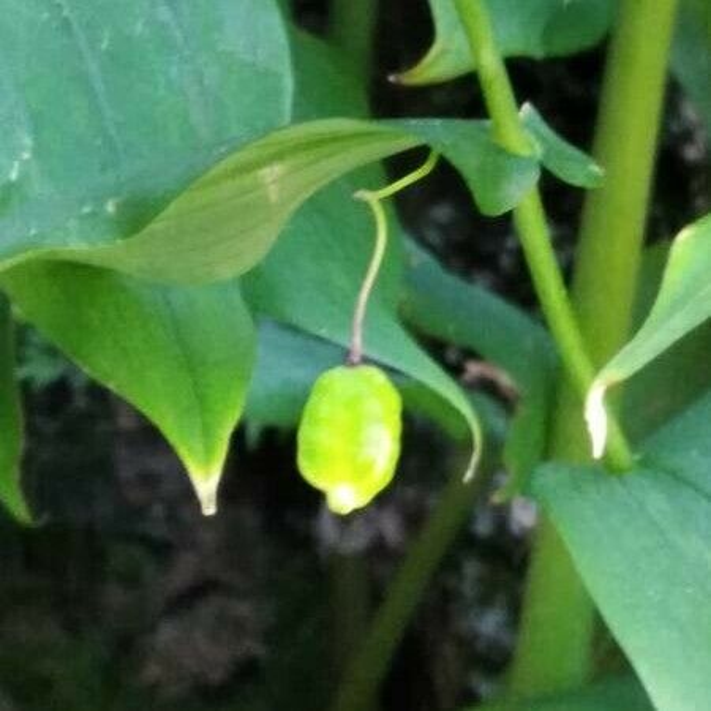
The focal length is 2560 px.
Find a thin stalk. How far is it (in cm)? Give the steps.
Position in the image: (378, 248)
Edges: (348, 361), (432, 152)
Size in the image = √((432 − 348)² + (361 − 152)²) = 225 px
Real size ≈ 2.1 cm
Depth = focal length × real size ÷ size in the image = 2560 × 2.1 ÷ 225 = 23.9 cm
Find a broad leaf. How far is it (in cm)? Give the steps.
Position in the image: (312, 165)
Edges: (46, 255), (563, 141)
Size in the image = √((563 − 46)² + (255 − 141)²) = 529 px
Real size ≈ 4.5 cm
Depth = focal length × real size ÷ size in the image = 2560 × 4.5 ÷ 529 = 21.8 cm
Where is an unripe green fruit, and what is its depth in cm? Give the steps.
Position in the image: (349, 435)
Edges: (342, 514), (359, 365)
Size in the image = √((359 − 342)² + (514 − 365)²) = 150 px
Real size ≈ 1.4 cm
Depth = focal length × real size ÷ size in the image = 2560 × 1.4 ÷ 150 = 23.9 cm
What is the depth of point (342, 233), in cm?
26.7
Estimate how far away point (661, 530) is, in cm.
25.5
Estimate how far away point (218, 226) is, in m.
0.216
